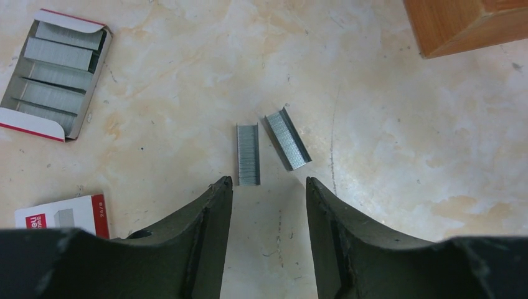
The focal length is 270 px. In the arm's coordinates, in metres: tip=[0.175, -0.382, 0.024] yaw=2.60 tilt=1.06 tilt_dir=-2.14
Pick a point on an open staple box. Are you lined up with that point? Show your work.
Open staple box: at (56, 75)
Where the gripper would land if it went straight down: (267, 185)
Error right in the image ≈ -0.123 m
Error up in the image ≈ 0.060 m
Image right, in the arm's axes = (cos(yaw), sin(yaw)) = (cos(2.60), sin(2.60)) = (-0.857, 0.516)
Image up, in the arm's axes = (-sin(yaw), cos(yaw)) = (-0.516, -0.857)
Move = error right × image right + error up × image up = -0.123 × (-0.857, 0.516) + 0.060 × (-0.516, -0.857) = (0.074, -0.115) m
New position = tip + move = (0.175, -0.382) + (0.074, -0.115) = (0.249, -0.497) m
Distance to move = √(0.074² + (-0.115)²) = 0.137 m
Lined up (within 0.02 m)? 0.137 ≥ 0.02, so no
